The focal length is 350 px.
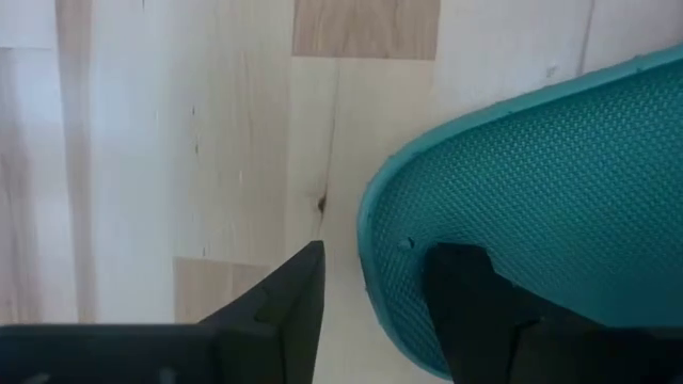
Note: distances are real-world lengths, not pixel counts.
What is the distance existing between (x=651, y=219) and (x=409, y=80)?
2.77 inches

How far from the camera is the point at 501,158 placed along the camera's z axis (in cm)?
8.8

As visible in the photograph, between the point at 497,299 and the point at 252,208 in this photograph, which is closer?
the point at 497,299

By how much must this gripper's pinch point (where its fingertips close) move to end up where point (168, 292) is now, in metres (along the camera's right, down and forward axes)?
(-0.068, 0.014, 0.005)

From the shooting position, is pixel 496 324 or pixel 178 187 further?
pixel 178 187

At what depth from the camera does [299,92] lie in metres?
0.096

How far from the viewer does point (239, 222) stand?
106mm

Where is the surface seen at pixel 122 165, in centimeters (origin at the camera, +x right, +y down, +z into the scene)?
(-6.9, -0.9, 10.8)

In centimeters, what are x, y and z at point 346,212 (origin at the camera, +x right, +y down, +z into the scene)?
(0.1, 0.5, 10.1)

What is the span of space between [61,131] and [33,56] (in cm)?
2.3

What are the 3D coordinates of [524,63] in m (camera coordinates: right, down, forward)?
(0.046, -0.033, 0.087)

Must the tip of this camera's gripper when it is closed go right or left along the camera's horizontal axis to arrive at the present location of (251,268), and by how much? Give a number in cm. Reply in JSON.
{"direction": "left", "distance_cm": 3.9}

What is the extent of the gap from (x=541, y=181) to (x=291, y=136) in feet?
0.221

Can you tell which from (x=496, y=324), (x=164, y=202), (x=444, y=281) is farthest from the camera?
(x=164, y=202)

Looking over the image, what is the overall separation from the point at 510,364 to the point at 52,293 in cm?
14.5

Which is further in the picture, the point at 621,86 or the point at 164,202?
the point at 164,202

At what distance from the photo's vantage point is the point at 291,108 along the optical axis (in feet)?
0.319

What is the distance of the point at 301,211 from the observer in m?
0.102

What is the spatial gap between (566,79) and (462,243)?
0.048m

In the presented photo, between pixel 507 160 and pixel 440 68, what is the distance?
0.096 feet

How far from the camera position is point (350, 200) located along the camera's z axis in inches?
3.93

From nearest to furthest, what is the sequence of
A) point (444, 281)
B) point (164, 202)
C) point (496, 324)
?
point (496, 324) < point (444, 281) < point (164, 202)

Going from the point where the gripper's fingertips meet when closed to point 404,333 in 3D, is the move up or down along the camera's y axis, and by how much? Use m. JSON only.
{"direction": "down", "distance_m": 0.021}

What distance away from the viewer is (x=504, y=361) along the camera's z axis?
63 mm

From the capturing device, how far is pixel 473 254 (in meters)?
0.092

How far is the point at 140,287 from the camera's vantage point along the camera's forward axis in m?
0.115

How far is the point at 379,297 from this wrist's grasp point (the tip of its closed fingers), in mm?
16
